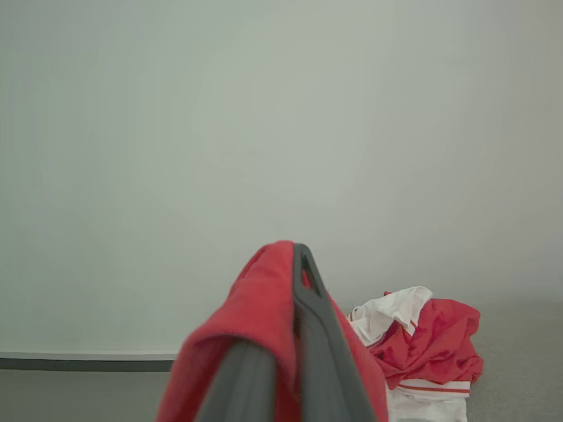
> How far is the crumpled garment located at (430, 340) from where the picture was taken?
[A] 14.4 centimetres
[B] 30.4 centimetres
B
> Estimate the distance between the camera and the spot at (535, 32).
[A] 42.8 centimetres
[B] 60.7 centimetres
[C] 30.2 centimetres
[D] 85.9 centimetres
B
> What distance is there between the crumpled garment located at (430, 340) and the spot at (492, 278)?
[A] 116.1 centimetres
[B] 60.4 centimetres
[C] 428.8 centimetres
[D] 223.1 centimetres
B
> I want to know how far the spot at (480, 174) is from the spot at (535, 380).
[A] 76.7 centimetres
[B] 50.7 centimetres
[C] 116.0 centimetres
B
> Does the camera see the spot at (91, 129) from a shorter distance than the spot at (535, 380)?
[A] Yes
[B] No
B
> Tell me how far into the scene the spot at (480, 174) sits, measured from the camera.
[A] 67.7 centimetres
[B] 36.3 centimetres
A
